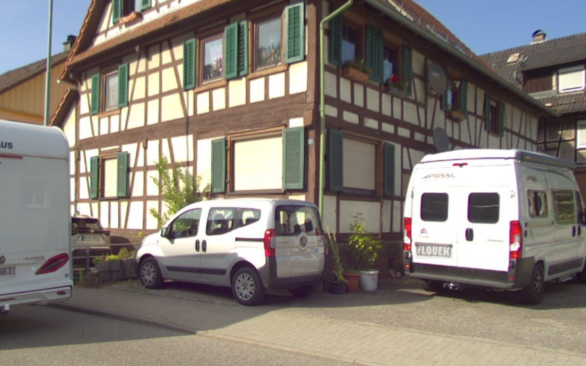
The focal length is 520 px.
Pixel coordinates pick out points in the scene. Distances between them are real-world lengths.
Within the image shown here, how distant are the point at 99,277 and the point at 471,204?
251 inches

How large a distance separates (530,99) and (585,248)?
9235 millimetres

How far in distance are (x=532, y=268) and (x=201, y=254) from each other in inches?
209

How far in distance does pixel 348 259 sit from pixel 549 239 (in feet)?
11.8

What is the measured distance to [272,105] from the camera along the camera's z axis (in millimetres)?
10942

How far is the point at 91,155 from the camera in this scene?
620cm

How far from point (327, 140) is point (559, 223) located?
14.8 ft

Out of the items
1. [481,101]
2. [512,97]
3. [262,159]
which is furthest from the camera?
[512,97]

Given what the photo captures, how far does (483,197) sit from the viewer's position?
9.39 metres

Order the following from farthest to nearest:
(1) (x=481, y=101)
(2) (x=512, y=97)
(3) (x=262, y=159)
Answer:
(2) (x=512, y=97)
(1) (x=481, y=101)
(3) (x=262, y=159)

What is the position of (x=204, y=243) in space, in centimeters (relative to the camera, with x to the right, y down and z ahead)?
(-153, 102, 880)

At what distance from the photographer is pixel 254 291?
8049 millimetres

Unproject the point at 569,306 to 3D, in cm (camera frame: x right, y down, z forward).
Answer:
(459, 205, 950)

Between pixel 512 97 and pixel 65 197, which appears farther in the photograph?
pixel 512 97

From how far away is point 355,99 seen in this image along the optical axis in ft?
38.2

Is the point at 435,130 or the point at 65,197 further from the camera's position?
the point at 435,130

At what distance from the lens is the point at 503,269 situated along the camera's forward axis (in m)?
9.10

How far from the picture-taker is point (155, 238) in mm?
9629

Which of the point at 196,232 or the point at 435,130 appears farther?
the point at 435,130

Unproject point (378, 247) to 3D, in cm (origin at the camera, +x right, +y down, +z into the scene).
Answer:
(166, 127, 1069)

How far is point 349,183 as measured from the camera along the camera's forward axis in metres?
11.5

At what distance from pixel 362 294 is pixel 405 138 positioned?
467cm

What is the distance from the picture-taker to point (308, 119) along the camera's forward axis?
10269 mm
